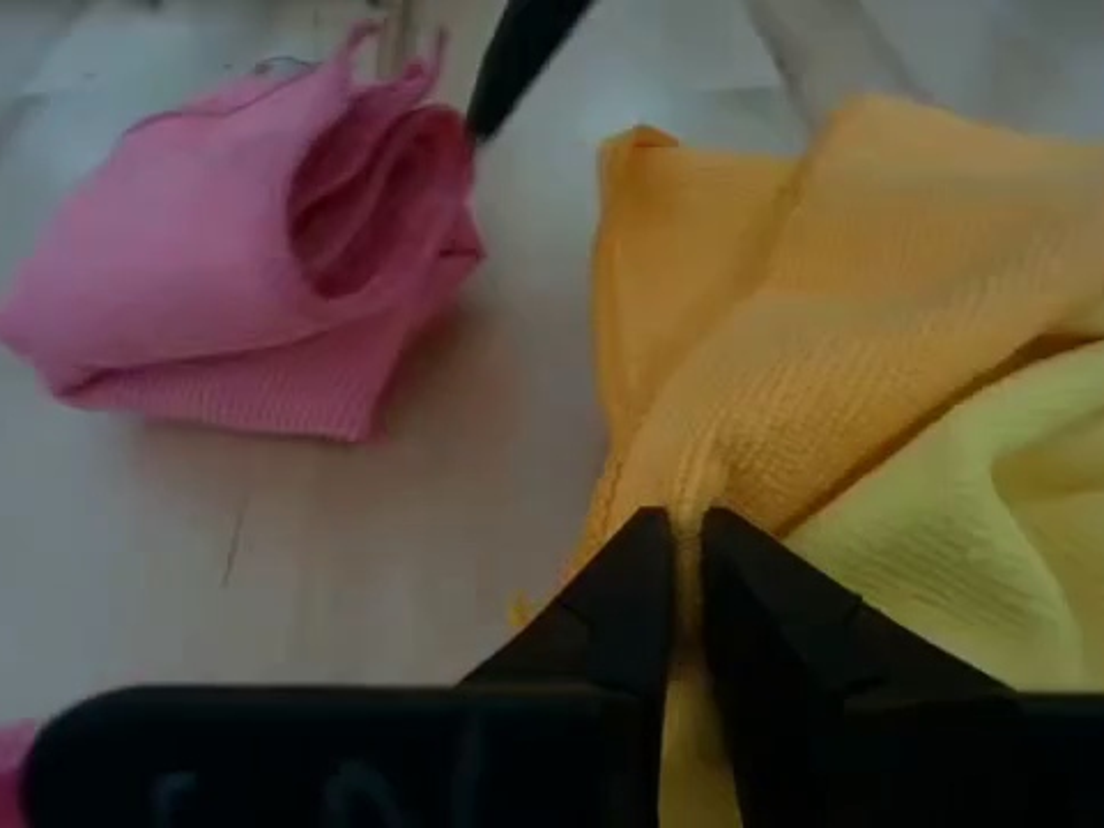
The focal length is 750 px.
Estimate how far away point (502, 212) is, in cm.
21.4
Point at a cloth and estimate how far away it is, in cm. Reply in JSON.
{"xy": [251, 256], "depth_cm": 13.1}
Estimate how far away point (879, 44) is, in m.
0.274
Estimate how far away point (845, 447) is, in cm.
11.4
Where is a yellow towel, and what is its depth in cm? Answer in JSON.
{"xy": [1100, 532], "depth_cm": 11.3}
